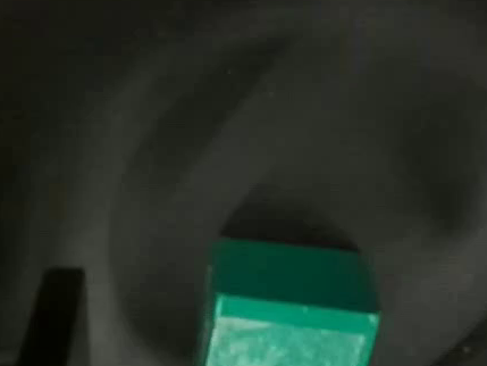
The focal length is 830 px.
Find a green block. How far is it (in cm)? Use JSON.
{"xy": [290, 334], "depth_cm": 15.5}
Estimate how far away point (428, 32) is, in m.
0.15
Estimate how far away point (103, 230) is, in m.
0.18
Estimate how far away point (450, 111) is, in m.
0.16
